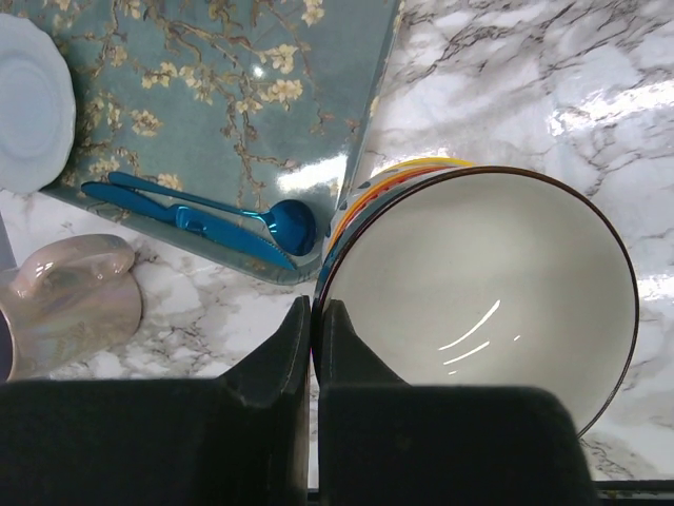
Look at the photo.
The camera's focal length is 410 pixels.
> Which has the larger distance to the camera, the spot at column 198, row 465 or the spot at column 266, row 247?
The spot at column 266, row 247 is further.
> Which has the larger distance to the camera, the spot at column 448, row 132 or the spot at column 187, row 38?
The spot at column 187, row 38 is further.
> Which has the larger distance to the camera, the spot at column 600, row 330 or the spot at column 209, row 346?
The spot at column 209, row 346 is further.
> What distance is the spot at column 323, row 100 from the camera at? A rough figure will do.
12 inches from the camera.
